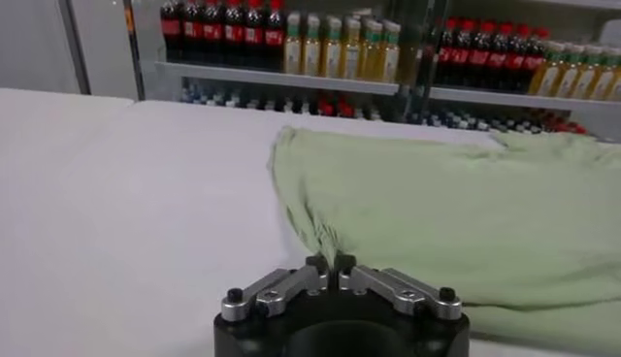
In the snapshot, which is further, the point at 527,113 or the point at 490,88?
the point at 527,113

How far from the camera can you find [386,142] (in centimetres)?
44.7

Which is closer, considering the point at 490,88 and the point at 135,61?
the point at 135,61

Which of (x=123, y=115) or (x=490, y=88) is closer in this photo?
(x=123, y=115)

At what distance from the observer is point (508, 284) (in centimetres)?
25.3

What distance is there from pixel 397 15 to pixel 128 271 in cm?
135.8

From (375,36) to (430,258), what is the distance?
106.9cm

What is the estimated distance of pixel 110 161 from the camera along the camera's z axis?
1.124 ft

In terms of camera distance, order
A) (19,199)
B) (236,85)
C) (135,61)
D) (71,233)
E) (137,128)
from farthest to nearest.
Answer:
(236,85), (135,61), (137,128), (19,199), (71,233)

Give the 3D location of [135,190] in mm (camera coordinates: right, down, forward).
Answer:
(-165, 6, 300)

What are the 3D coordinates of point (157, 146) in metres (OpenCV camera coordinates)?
(-0.185, -0.046, 0.386)

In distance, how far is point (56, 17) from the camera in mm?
1596

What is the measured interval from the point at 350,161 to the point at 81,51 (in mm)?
1937

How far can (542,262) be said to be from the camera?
0.27 meters

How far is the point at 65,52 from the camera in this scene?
5.498ft

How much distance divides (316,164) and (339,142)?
69 mm

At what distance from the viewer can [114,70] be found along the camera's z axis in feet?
5.68

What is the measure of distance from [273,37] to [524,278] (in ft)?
3.56

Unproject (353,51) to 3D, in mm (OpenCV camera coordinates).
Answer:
(154, -473, 1146)

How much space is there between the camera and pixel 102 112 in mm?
460

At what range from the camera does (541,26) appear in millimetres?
1420

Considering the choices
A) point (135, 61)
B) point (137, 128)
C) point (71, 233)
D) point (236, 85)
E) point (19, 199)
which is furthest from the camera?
point (236, 85)

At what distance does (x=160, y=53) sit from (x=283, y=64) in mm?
446
